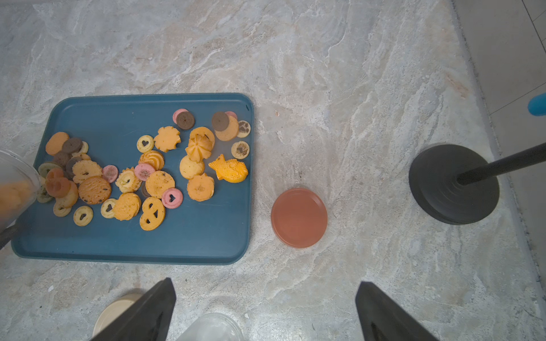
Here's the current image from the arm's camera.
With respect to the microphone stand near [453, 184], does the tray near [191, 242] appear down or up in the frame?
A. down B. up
A
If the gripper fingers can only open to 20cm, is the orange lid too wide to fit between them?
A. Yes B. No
B
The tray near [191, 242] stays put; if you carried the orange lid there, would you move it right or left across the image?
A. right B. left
B
